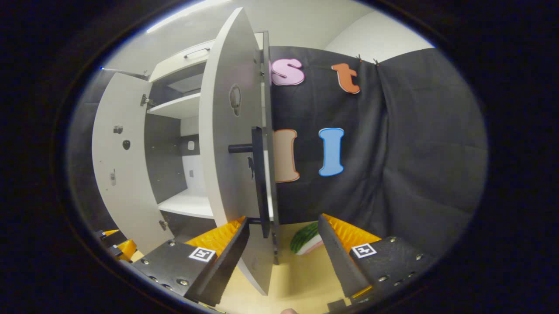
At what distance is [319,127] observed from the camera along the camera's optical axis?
28.14 inches

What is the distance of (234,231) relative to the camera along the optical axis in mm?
105

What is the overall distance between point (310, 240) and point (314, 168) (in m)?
0.445

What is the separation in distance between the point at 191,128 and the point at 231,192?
2.235 feet

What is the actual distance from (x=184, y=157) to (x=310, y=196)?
767 mm

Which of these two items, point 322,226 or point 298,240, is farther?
point 298,240

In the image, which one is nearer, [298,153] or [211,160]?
[211,160]

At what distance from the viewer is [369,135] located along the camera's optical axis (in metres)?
0.701

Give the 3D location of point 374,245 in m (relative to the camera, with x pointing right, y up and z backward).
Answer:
(0.065, -0.066, -0.061)

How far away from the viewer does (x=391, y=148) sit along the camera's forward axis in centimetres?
67.3

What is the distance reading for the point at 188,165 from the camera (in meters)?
0.646

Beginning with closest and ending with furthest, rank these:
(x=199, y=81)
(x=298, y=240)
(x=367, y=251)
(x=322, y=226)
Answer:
1. (x=367, y=251)
2. (x=322, y=226)
3. (x=199, y=81)
4. (x=298, y=240)

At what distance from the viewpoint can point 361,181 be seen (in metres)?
0.770

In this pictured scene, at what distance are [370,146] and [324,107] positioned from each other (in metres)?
0.383

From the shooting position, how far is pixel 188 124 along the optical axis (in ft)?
2.009

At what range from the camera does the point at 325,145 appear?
2.410 ft

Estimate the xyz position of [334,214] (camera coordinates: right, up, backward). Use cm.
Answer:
(37.0, -41.8, -83.0)

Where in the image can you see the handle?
(244,148)
